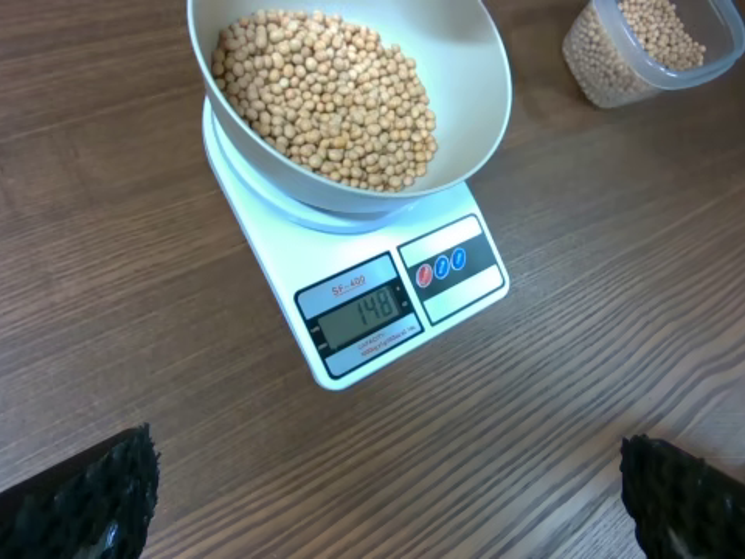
The three-part move needed to put the fingertips on the bowl at pixel (x=481, y=93) is five centimetres right, four centimetres up and twenty-four centimetres forward.
The straight-line distance between the gripper tips and the scale at pixel (x=387, y=311) is twenty-one centimetres.
